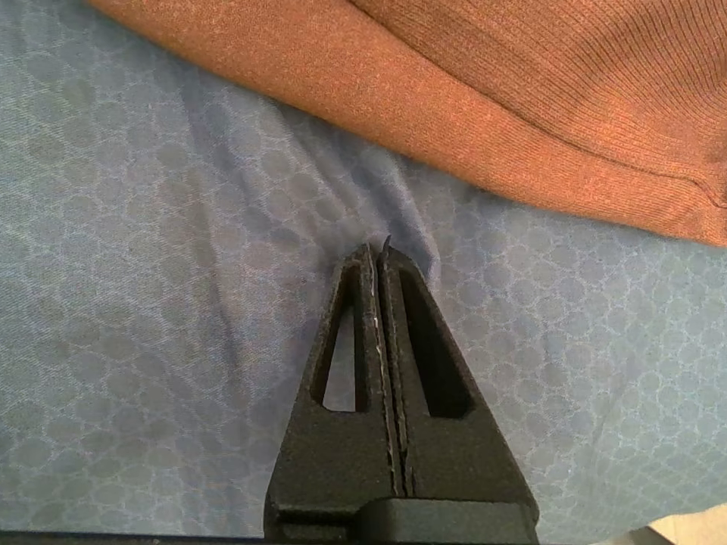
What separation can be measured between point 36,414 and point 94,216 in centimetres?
4.6

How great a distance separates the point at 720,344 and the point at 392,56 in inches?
5.21

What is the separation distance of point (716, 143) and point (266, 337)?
13.2 centimetres

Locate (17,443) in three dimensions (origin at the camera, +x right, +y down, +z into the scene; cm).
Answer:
(-7.7, 3.8, 10.4)

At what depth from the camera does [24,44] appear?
10.0cm

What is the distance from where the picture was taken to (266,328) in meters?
0.119

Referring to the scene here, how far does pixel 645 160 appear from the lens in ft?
0.440

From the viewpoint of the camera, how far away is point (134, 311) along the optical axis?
110mm

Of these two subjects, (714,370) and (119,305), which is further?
(714,370)

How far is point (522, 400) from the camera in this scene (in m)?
0.139

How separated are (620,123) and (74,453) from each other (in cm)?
15.6

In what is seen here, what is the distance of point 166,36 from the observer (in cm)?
9.8

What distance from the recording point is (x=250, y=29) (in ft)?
0.325

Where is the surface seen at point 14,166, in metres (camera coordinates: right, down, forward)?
(-0.075, -0.023, 0.101)

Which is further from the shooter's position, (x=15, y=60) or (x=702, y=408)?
(x=702, y=408)

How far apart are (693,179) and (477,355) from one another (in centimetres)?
7.6

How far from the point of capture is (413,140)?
11.7 centimetres

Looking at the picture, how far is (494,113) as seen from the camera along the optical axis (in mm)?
120

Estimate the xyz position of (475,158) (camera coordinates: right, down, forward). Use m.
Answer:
(0.027, -0.027, 0.121)

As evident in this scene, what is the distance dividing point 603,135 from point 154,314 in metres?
0.119

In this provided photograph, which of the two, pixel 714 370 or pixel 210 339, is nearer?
pixel 210 339
